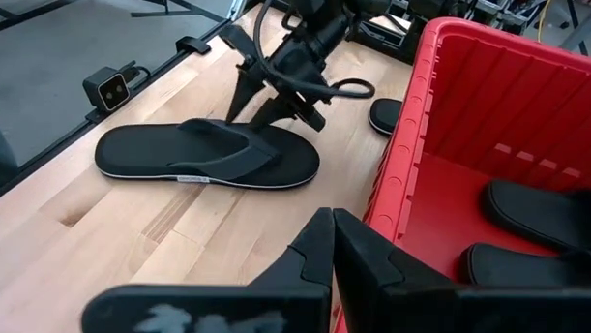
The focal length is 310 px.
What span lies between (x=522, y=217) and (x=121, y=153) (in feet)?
1.781

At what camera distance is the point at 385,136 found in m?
0.519

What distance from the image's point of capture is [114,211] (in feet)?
1.209

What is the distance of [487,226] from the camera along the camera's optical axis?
1.409 ft

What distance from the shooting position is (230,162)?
41.1 centimetres

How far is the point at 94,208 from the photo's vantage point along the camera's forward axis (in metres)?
0.367

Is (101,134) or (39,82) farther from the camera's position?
(39,82)

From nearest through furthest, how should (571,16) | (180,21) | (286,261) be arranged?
(286,261) → (180,21) → (571,16)

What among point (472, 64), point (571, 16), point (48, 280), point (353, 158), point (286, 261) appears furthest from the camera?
point (571, 16)

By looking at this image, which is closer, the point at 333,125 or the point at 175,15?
the point at 333,125

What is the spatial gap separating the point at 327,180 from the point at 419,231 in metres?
0.141

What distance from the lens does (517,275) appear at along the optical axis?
361 millimetres

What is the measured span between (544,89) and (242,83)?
37.0 centimetres

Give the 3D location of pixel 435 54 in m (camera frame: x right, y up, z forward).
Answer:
(0.146, 0.116, 0.319)

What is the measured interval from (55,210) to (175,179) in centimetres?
13.4

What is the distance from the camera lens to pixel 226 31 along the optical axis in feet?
1.178

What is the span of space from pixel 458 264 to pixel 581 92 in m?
0.248

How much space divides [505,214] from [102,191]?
526mm

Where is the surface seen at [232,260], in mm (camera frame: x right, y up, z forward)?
(-72, -108, 358)

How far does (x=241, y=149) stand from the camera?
426 mm

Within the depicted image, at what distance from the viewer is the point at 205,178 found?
15.92 inches

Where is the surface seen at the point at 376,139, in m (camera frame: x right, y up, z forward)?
(0.134, 0.044, 0.511)

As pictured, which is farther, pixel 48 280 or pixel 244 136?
pixel 244 136
